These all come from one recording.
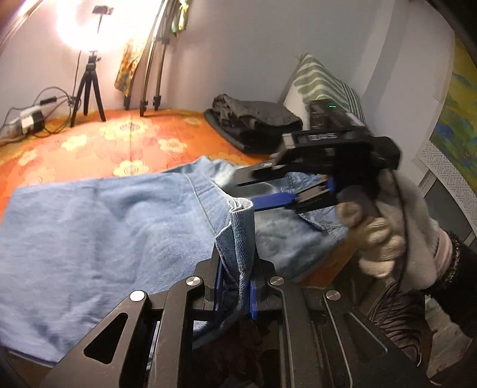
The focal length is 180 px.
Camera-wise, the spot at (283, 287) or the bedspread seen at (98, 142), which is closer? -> the spot at (283, 287)
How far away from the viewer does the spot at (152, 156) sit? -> 31 cm
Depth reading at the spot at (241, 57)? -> 50 cm
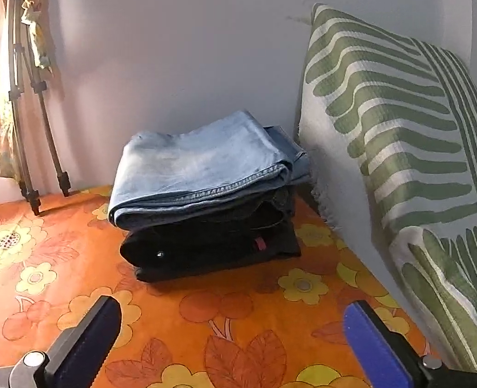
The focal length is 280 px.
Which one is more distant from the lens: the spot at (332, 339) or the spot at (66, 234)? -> the spot at (66, 234)
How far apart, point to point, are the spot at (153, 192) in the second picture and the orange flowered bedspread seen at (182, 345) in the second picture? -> 18 cm
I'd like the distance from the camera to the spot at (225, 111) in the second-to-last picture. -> 45 cm
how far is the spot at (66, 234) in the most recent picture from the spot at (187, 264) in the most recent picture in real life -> 25 cm
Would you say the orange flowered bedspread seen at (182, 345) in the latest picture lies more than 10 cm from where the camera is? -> yes
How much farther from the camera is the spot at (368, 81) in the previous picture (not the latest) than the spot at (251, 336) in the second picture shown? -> 43 cm
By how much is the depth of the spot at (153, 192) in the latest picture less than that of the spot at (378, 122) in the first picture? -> 59 cm
